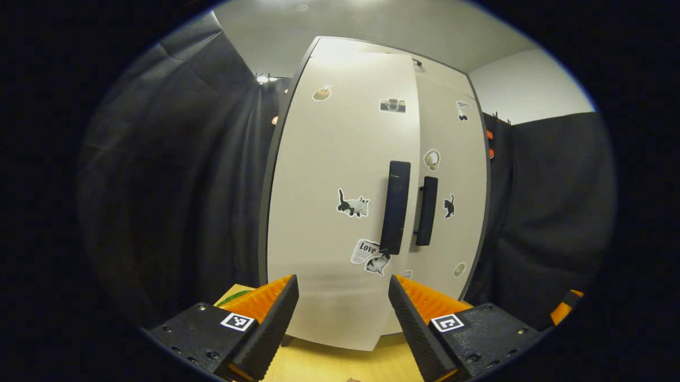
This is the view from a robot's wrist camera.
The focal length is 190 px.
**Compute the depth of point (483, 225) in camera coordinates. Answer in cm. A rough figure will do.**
Its depth is about 36 centimeters.

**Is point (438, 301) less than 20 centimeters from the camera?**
yes

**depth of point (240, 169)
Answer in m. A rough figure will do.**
0.88 meters or so.

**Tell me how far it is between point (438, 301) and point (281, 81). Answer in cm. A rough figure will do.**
roughly 131 centimeters

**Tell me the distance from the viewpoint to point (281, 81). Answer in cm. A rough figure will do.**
Roughly 93 centimeters from the viewpoint.

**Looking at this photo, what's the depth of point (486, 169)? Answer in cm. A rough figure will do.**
Roughly 36 centimeters from the viewpoint.

